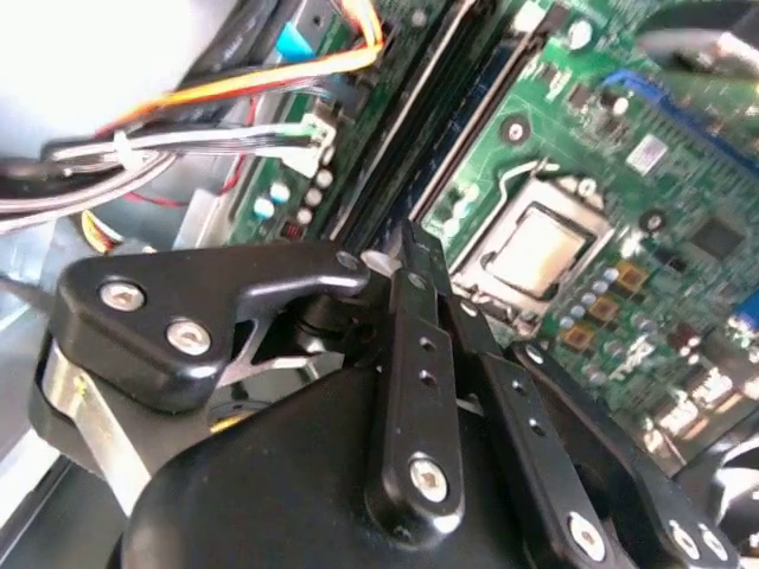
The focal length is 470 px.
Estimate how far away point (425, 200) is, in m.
0.191
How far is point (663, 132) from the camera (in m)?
0.184
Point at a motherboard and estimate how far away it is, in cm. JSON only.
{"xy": [581, 172], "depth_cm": 19.1}
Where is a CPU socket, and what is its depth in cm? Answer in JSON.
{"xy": [536, 243], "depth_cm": 20.0}
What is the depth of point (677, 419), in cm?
24.7
